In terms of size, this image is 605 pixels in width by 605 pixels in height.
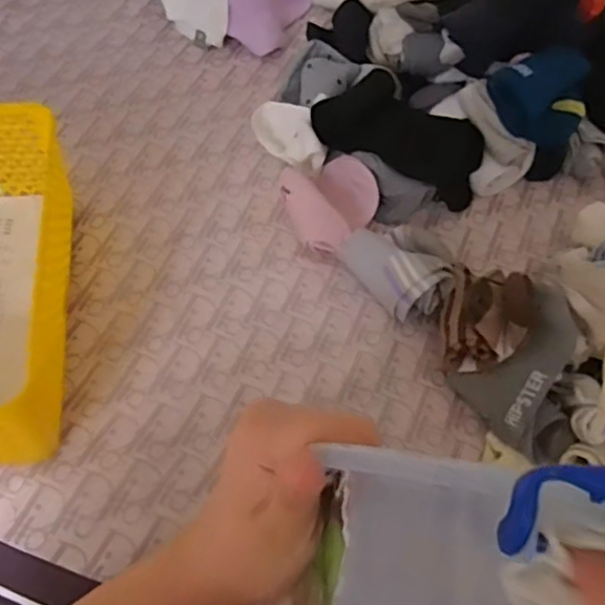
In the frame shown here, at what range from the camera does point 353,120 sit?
2.029ft

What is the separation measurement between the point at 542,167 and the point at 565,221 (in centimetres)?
6.4

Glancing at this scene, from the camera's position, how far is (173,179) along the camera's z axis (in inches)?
24.62

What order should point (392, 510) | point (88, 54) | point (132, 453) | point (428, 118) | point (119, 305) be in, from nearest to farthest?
point (392, 510) < point (132, 453) < point (119, 305) < point (428, 118) < point (88, 54)

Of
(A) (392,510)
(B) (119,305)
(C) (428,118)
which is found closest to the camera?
(A) (392,510)

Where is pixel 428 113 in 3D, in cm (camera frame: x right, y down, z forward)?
(12.4, -18.7, 63.2)

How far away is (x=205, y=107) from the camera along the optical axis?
0.675 meters

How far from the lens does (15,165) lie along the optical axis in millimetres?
570

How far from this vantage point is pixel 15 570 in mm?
469

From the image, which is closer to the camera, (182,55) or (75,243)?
(75,243)

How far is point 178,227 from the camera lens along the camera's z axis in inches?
23.44

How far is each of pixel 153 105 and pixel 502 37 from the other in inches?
14.12

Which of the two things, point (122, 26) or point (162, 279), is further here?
point (122, 26)

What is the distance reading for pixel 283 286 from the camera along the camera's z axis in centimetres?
57.7

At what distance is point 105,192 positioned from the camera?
614mm

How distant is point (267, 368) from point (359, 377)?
0.078 m

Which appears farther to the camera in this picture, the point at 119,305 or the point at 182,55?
the point at 182,55

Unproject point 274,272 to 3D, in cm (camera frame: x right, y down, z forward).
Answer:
(-2.6, -2.8, 58.3)

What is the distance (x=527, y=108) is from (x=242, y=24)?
13.04 inches

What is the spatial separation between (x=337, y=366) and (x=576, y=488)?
1.140 ft

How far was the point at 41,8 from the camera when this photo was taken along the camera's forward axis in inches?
28.77

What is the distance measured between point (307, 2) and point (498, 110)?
0.303 metres

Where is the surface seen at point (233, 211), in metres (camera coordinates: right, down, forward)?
(-0.066, -0.088, 0.608)
